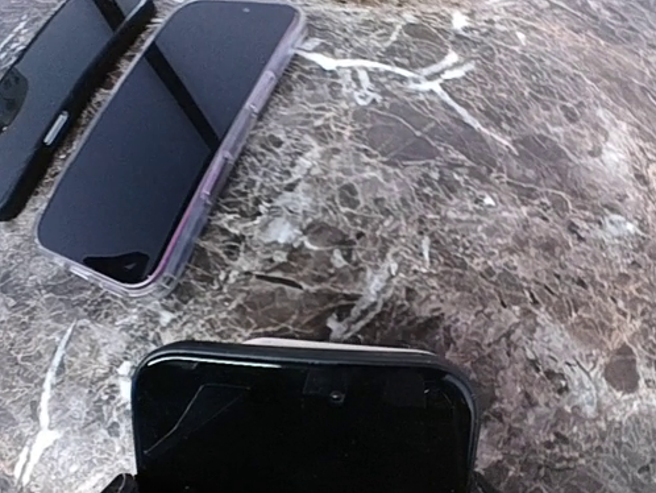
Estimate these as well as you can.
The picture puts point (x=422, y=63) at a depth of 188 mm.
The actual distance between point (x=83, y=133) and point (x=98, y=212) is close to 45 mm.
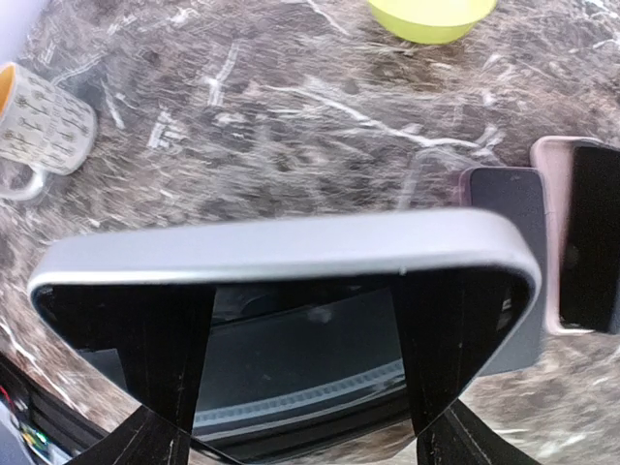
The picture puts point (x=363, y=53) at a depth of 251 mm.
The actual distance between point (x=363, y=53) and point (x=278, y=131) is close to 101 mm.
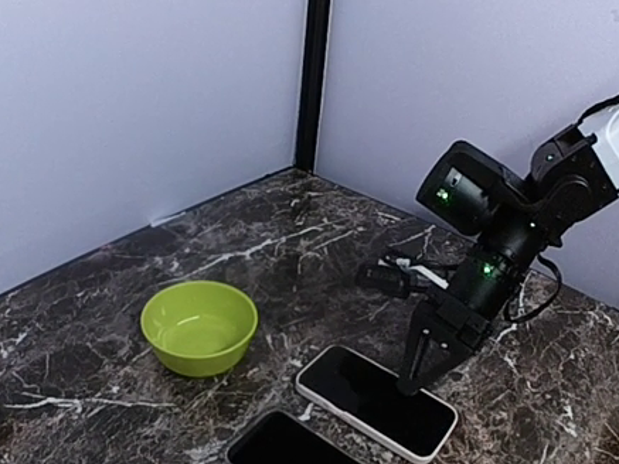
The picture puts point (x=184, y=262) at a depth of 617 mm.
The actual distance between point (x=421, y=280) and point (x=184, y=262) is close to 312 mm.
